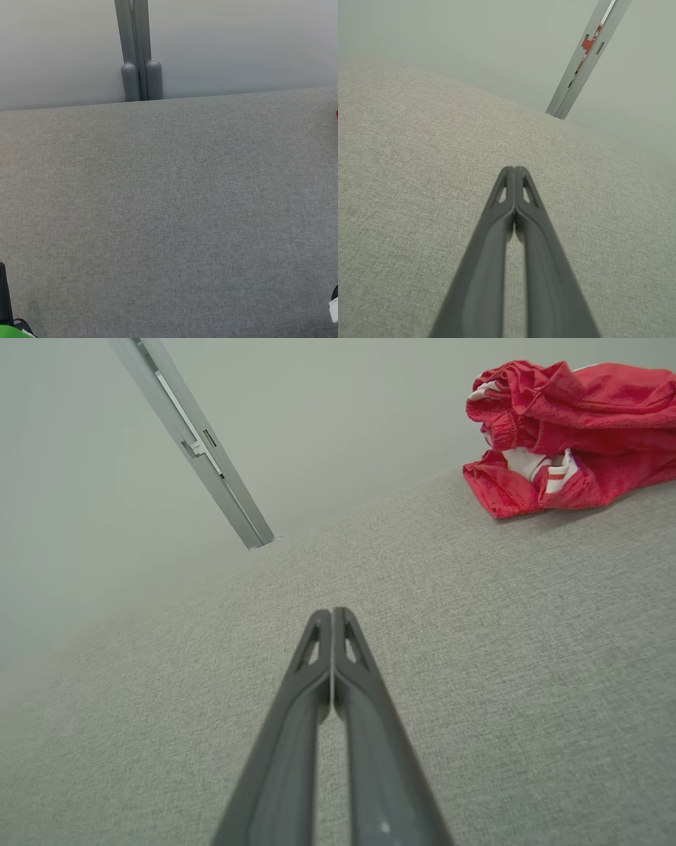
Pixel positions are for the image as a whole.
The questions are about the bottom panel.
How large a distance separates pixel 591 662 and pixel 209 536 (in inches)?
29.99

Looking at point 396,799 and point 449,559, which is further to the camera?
point 449,559

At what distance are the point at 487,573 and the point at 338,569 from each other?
12.9cm

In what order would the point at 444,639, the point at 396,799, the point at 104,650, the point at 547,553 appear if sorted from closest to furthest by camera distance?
the point at 396,799 < the point at 444,639 < the point at 547,553 < the point at 104,650

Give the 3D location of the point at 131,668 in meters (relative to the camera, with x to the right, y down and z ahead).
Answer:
(-0.207, 0.077, 0.337)

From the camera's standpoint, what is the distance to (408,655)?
0.728 feet

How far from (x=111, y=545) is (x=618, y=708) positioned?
2.993 ft

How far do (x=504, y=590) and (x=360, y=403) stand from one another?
56.1 cm

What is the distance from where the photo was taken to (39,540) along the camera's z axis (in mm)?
748

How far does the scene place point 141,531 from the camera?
2.512 feet

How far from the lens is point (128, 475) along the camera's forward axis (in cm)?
69.6

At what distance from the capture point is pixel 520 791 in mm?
152

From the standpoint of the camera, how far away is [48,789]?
25.7 cm

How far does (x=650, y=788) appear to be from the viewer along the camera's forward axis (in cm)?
13.6

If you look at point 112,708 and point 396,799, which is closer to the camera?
point 396,799

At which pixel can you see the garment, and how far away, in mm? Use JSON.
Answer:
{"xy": [607, 431], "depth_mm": 238}

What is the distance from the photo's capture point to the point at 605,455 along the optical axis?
256 millimetres

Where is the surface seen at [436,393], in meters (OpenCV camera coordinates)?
(0.187, -0.375, 0.660)
